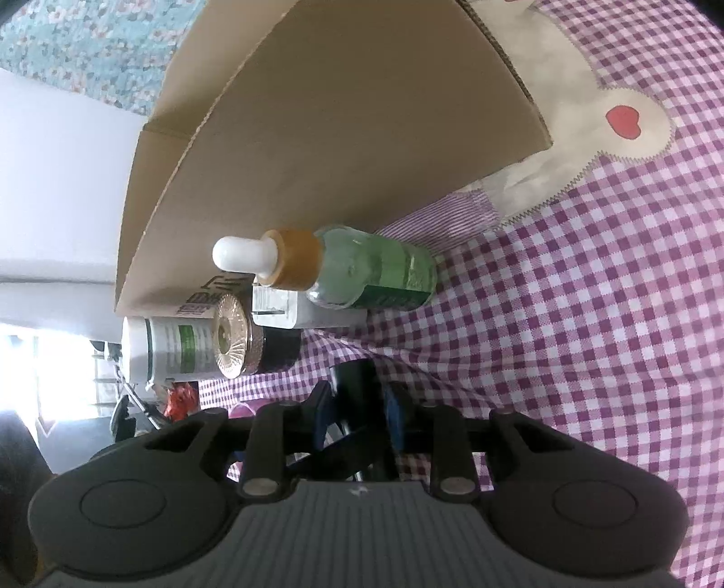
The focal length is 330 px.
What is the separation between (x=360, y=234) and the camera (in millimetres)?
135

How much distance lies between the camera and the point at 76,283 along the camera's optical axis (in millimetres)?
731

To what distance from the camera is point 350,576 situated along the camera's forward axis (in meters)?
0.036

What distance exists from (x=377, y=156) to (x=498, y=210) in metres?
0.058

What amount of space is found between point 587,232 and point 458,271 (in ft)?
0.204

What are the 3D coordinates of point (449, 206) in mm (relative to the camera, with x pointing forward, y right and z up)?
(153, 43, 49)

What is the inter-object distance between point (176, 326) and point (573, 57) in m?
0.294

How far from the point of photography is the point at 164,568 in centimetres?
3.2

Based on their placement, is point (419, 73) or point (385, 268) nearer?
point (419, 73)

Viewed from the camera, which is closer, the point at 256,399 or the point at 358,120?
the point at 358,120

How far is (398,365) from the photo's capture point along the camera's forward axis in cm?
16.9

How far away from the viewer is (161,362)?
0.209 metres

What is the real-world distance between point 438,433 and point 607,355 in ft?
0.255

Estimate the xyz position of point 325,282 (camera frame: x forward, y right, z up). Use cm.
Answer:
(12.6, -1.3, 1.0)

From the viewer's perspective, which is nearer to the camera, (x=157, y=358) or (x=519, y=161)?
(x=519, y=161)

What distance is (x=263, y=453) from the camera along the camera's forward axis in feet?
0.219

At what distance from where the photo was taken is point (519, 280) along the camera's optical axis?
12.9cm

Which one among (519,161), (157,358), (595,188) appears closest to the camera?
(595,188)

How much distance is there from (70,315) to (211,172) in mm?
951

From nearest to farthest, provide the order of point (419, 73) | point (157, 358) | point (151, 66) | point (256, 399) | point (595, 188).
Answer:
point (419, 73), point (595, 188), point (157, 358), point (256, 399), point (151, 66)

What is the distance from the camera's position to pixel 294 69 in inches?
2.75

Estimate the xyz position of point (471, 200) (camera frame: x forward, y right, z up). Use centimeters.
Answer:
(14.5, 5.2, 5.0)

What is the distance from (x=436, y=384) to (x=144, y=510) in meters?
0.131
